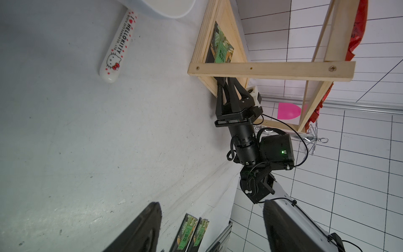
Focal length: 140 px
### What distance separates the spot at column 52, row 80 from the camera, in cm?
11.7 centimetres

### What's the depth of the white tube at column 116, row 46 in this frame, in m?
0.151 metres

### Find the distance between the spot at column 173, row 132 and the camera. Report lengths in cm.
25.8 centimetres

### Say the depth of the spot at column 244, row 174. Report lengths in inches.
12.3 inches

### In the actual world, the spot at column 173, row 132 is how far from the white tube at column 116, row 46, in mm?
145 millimetres

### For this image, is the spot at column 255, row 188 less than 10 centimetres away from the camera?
no

